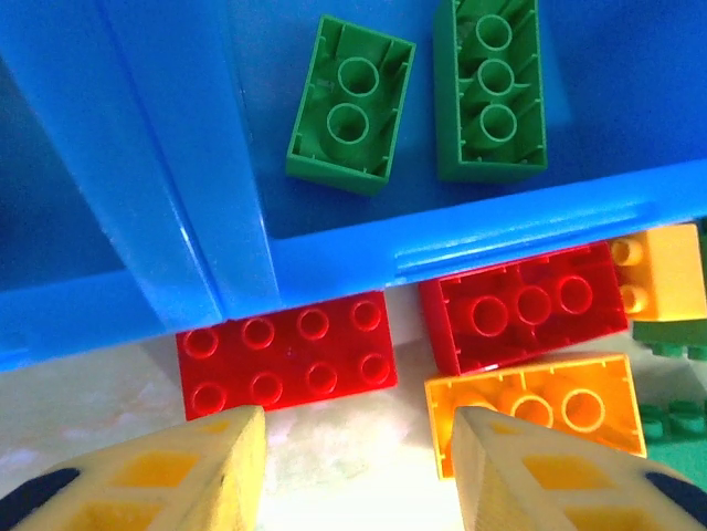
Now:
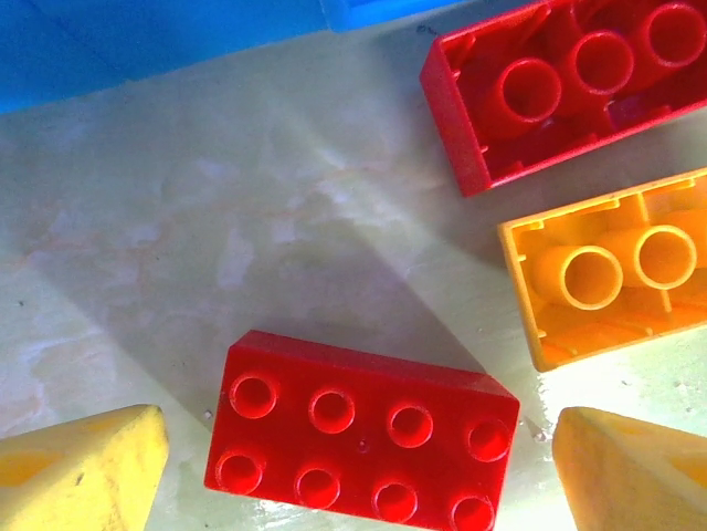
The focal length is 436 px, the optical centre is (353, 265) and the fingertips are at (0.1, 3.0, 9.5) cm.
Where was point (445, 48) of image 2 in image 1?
[441, 284]
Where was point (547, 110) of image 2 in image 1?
[498, 330]
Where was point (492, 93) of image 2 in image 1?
[466, 314]
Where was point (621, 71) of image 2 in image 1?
[543, 312]
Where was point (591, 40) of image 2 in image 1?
[528, 290]
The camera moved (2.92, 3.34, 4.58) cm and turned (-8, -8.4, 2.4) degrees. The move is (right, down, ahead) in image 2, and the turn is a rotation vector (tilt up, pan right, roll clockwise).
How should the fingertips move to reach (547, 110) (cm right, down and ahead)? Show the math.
In image 1: (498, 330)
Lens distortion: small
With the camera's turn undone = (498, 330) rotated by (8, 8.4, -2.4) degrees = (573, 263)
Parallax in y = 263 - 110 = 153 px
Pixels from centre = 263 - 265 = -2 px
Depth = (focal length × move down - pixels from centre × move ahead) / parallax = (436 × 3.34 - (-2) × 4.58) / 153 = (1456.24 - (-9.16)) / 153 = 1465.4 / 153 = 9.6 cm
Right of the camera = (x - centre x) × depth / focal length = (547 - 353) × 9.6 / 436 = 4.3 cm
Down from the camera = (y - centre y) × depth / focal length = (110 - 265) × 9.6 / 436 = -3.4 cm
Offset = (right, down, depth) - fingertips = (4.3, -3.4, 9.6) - (0.1, 3.0, 9.5) = (4.2, -6.4, 0.1) cm
Would closing now pinch that exact spot? no
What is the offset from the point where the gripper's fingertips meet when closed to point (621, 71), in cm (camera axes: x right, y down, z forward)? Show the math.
In image 1: (543, 312)
Lens distortion: small
With the camera's turn undone = (543, 312) rotated by (8, 8.4, -2.4) degrees = (625, 242)
Parallax in y = 242 - 71 = 171 px
Pixels from centre = 242 - 265 = -23 px
Depth = (focal length × move down - pixels from centre × move ahead) / parallax = (436 × 3.34 - (-23) × 4.58) / 171 = (1456.24 - (-105.34)) / 171 = 1561.58 / 171 = 9.1 cm
Right of the camera = (x - centre x) × depth / focal length = (621 - 353) × 9.1 / 436 = 5.6 cm
Down from the camera = (y - centre y) × depth / focal length = (71 - 265) × 9.1 / 436 = -4.0 cm
Offset = (right, down, depth) - fingertips = (5.6, -4.0, 9.1) - (0.1, 3.0, 9.5) = (5.5, -7.0, -0.4) cm
Would closing now pinch that exact spot? no
